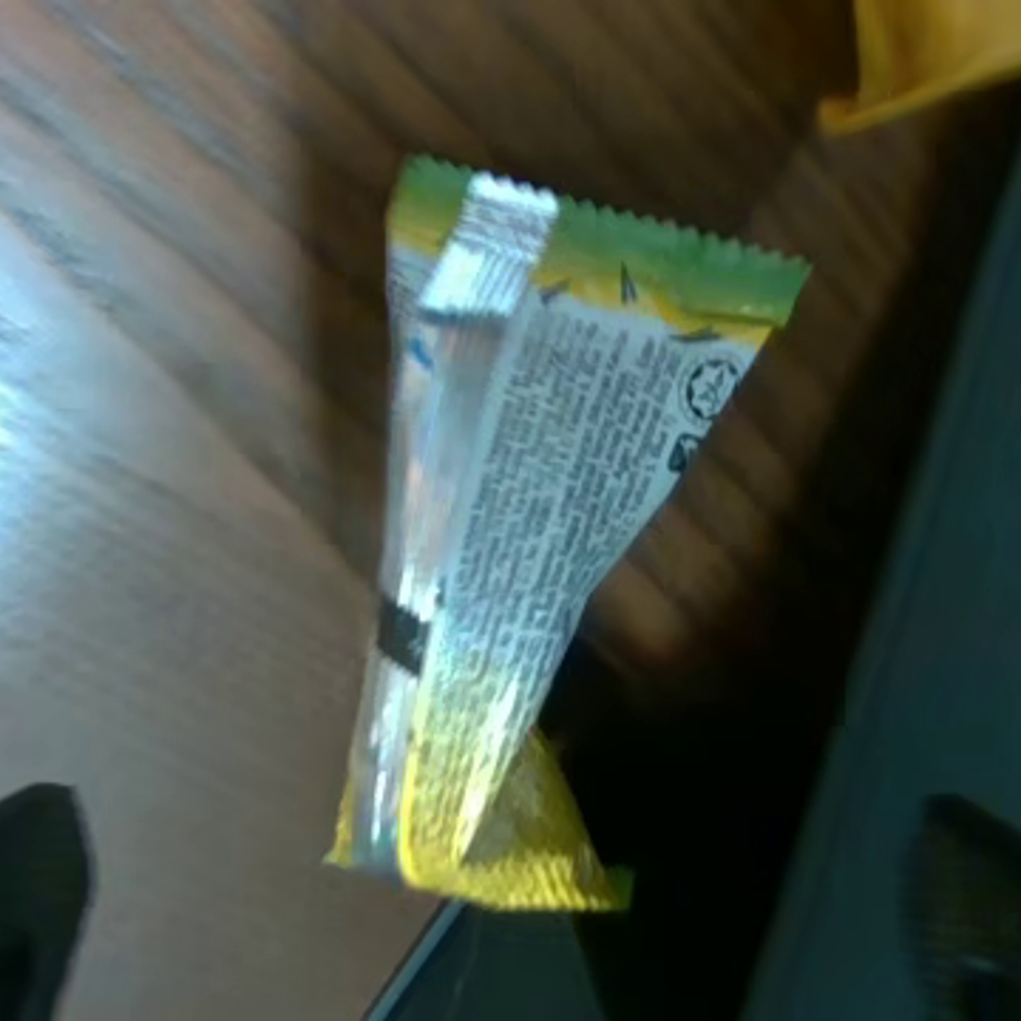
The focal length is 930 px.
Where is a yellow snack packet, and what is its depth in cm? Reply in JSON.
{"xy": [585, 316], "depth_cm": 12.2}
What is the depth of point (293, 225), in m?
0.13
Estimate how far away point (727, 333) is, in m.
0.12
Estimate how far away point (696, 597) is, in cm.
17.5
